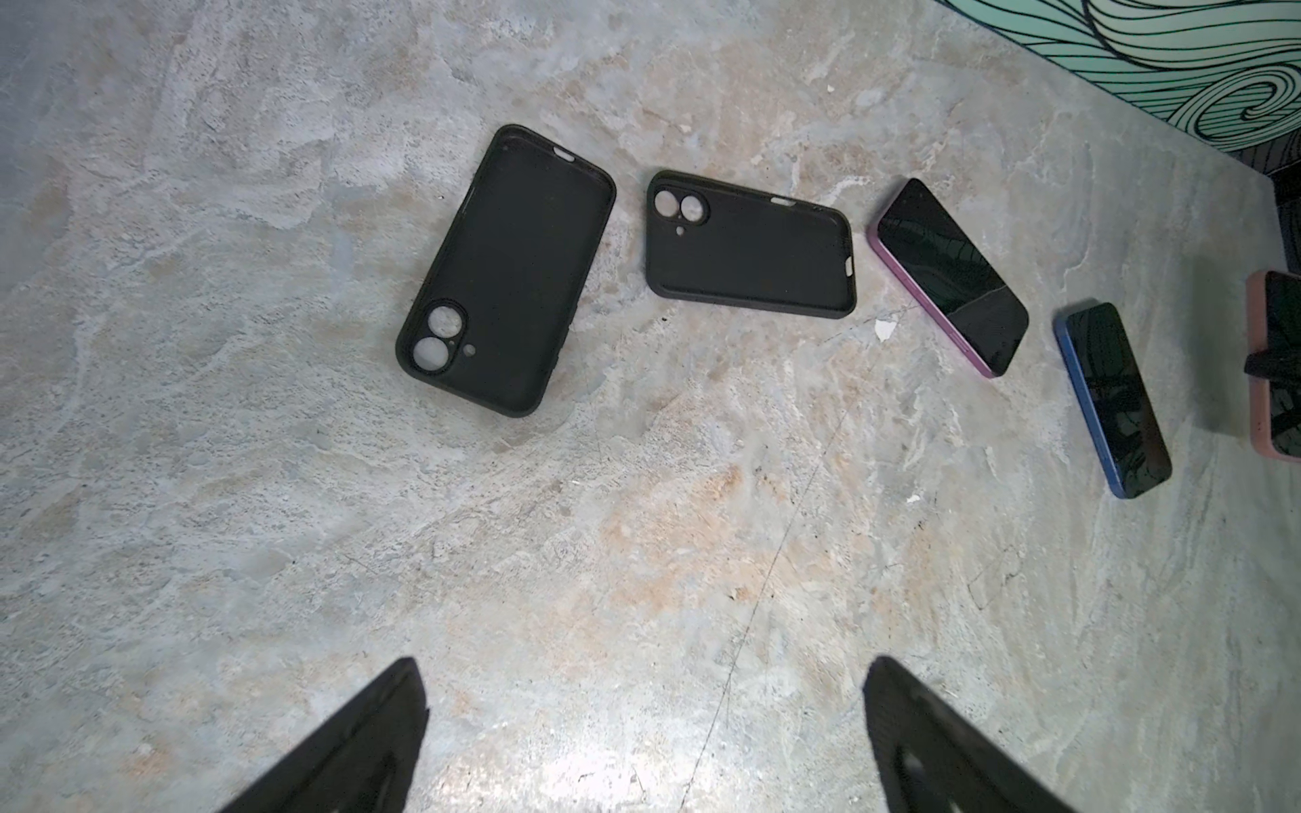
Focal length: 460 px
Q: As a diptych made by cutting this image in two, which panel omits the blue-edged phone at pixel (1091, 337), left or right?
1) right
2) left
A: 2
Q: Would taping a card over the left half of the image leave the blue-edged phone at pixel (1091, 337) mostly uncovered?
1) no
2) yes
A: 2
